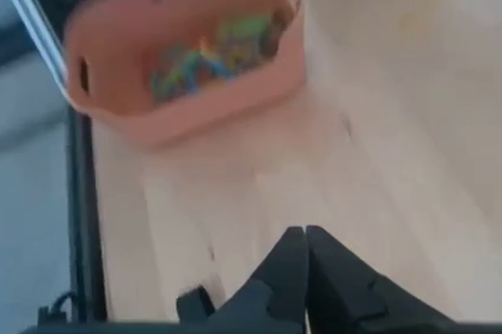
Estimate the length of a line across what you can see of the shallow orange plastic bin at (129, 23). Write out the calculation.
Real size ≈ 20.7 cm
Opposite edges: (67, 65), (303, 52)
Size in the image = √((303 − 67)² + (65 − 52)²) = 236 px
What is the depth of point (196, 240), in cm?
31.1
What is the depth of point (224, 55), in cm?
35.5
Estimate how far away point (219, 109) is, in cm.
33.5
